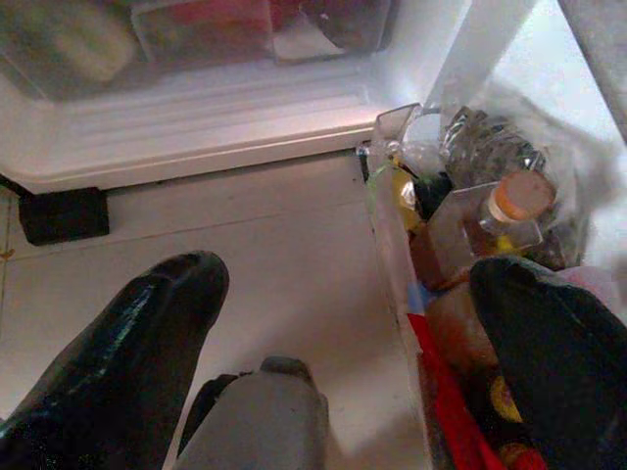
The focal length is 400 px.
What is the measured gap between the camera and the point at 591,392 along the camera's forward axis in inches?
2.55

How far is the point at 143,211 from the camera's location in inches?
23.58

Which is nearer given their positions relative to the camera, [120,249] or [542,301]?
[542,301]

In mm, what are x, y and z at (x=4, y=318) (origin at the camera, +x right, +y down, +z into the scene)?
(-441, 122, 561)

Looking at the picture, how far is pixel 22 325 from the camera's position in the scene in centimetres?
55.9

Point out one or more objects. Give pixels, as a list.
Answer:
- orange-capped bottle (513,200)
- bottom door bin (392,245)

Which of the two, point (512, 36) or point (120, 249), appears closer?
point (512, 36)

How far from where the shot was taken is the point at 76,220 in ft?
1.91

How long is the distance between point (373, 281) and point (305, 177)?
0.19 m

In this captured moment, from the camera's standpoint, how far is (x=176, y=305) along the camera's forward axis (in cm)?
7.4

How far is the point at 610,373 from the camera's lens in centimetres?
5.9

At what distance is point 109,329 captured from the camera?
0.210ft

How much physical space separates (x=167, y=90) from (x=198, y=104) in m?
0.05

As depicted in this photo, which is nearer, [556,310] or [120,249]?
[556,310]

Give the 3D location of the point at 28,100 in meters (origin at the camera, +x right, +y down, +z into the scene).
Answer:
(-0.398, -0.185, 0.548)

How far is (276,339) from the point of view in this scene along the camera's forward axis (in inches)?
21.79

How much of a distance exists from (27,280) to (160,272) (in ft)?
2.08

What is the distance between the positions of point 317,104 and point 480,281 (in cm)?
54.4
